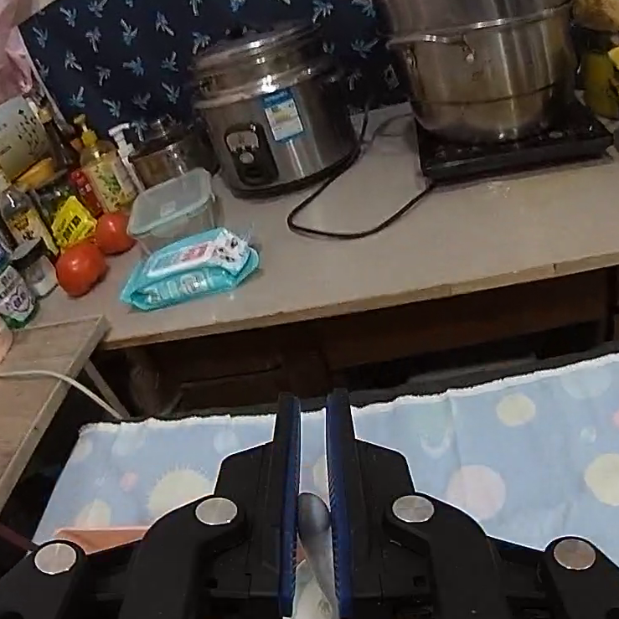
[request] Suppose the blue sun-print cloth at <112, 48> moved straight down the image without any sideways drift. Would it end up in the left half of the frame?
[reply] yes
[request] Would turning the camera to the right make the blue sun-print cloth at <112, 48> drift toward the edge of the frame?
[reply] yes
